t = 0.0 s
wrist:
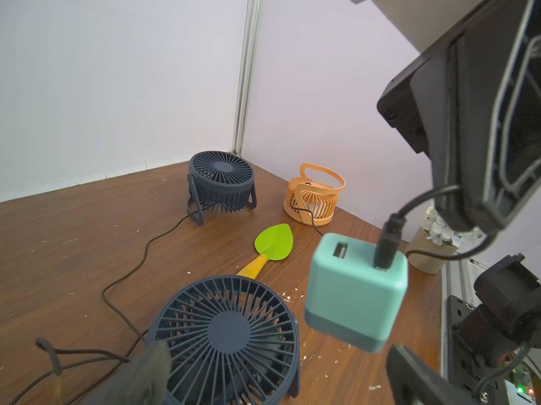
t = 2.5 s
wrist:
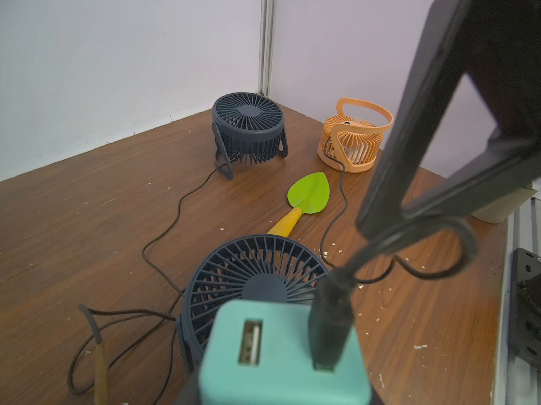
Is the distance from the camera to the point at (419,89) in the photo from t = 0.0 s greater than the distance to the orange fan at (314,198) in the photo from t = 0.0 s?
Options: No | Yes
No
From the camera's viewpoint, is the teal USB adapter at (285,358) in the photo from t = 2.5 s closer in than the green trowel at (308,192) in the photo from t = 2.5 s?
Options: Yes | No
Yes
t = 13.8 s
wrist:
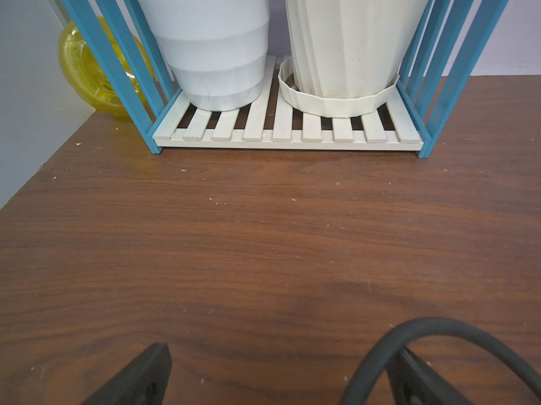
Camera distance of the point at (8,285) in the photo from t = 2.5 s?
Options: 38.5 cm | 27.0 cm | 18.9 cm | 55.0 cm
27.0 cm
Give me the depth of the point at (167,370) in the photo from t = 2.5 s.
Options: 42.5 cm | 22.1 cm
22.1 cm
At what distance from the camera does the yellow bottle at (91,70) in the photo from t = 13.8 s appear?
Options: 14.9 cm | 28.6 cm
28.6 cm
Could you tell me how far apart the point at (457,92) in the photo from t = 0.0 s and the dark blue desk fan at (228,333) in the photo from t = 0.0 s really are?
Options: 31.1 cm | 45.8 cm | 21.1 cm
21.1 cm
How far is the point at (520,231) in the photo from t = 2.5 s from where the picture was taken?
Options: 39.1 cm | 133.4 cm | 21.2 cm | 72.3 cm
39.1 cm
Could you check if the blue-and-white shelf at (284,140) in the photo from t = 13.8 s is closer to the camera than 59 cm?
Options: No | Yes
Yes
